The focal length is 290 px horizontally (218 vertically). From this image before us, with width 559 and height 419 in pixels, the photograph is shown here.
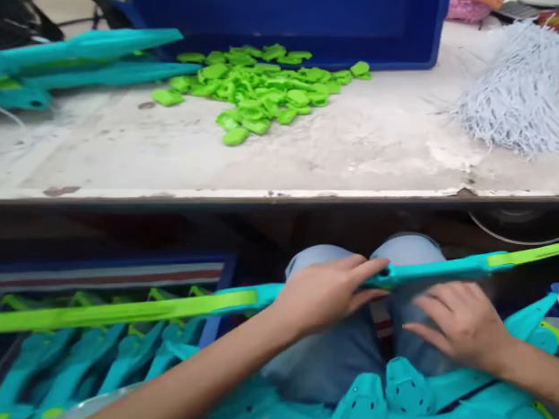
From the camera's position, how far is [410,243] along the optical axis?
1.357 ft

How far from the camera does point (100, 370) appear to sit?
0.95m

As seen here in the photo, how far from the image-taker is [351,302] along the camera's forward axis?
0.991 feet

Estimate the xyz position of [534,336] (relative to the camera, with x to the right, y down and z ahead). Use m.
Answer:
(0.281, 0.209, 0.257)

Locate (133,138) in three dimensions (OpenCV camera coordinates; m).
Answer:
(-0.174, -0.128, 0.525)

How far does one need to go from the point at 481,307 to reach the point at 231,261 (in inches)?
20.44

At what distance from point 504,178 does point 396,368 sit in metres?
0.35

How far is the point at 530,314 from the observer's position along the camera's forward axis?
0.886 feet

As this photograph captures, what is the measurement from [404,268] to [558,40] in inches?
29.43

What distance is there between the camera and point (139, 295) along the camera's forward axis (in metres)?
1.06

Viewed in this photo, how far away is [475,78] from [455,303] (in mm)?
557

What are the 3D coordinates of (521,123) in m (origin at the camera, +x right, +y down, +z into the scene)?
(0.365, -0.189, 0.350)

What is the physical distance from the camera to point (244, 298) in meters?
0.37

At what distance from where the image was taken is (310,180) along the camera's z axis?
0.41 meters

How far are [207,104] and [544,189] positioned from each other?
549 millimetres

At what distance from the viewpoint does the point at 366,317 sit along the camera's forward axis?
41.5cm

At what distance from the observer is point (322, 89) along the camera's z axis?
509mm

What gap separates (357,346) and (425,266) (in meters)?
0.16
